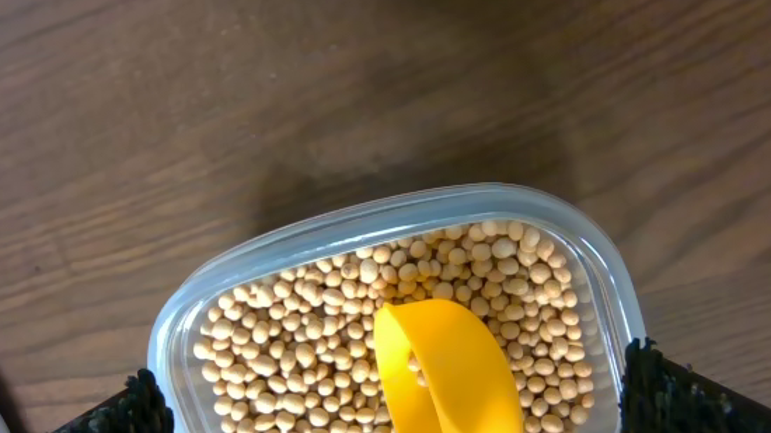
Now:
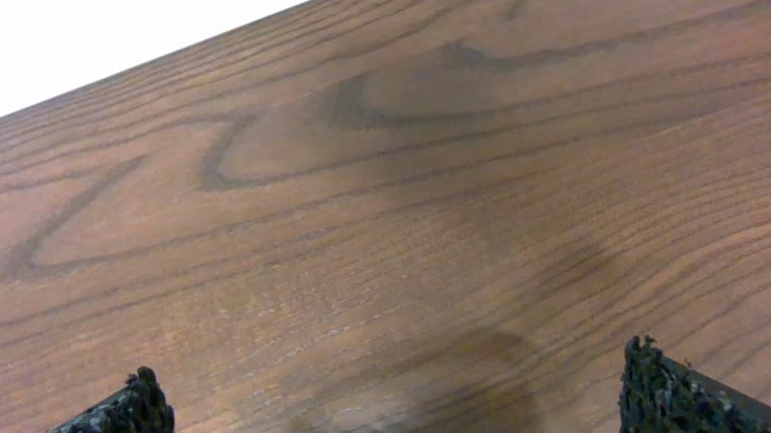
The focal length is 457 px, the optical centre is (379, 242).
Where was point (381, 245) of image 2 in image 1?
out of view
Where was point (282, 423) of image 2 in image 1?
[260, 167]
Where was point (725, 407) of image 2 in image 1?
on the gripper
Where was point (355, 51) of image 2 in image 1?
out of view
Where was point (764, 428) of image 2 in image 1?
on the gripper
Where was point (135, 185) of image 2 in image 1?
out of view
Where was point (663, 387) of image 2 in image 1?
on the gripper
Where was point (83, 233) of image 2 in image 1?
out of view
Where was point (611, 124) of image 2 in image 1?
out of view
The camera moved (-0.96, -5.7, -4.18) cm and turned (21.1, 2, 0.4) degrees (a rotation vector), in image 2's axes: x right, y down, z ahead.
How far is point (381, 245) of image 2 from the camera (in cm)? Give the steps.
Match in image 1: out of view, so can't triangulate
Estimated depth: about 26.9 cm
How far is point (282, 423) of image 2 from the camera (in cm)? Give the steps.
Match in image 1: (260, 167)
Lens distortion: small
With the camera's turn undone = (260, 167) rotated by (-21.1, -2, -0.4) degrees = (242, 338)
Disparity in y = 338 - 423 = -85 px
Pixels from centre = 338 - 242 = 96 px
Depth = (focal length * move down - pixels from centre * move ahead) / disparity = (457 * (-5.7) - 96 * (-4.18)) / (-85) = (-2604.9 - (-401.28)) / (-85) = -2203.62 / (-85) = 25.9 cm
